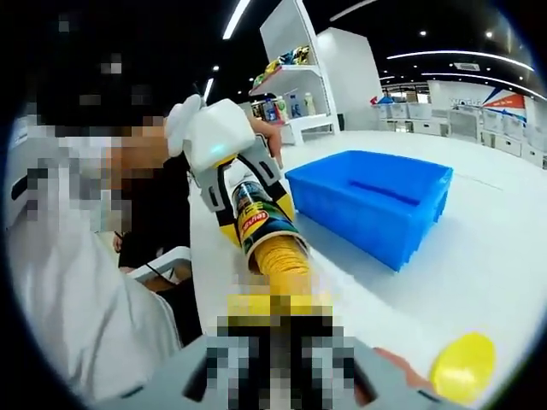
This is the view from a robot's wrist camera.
Measured from the camera, the surface at (378, 256) is 17.8 centimeters away.
The depth at the surface at (317, 98) is 110.7 centimeters.
Of the surface at (384, 252) and the surface at (253, 125), the camera is closer to the surface at (384, 252).
The surface at (283, 136) is at a depth of 113.1 centimeters.
Relative to the camera, the surface at (418, 305) sits at a depth of 11.2 centimeters.
The distance separating the surface at (283, 136) and the surface at (378, 256) is roughly 109.0 centimeters.
Between the surface at (317, 98) and the surface at (253, 125), the distance is 115.9 centimeters.
The surface at (361, 84) sits 216.1 centimeters from the camera.
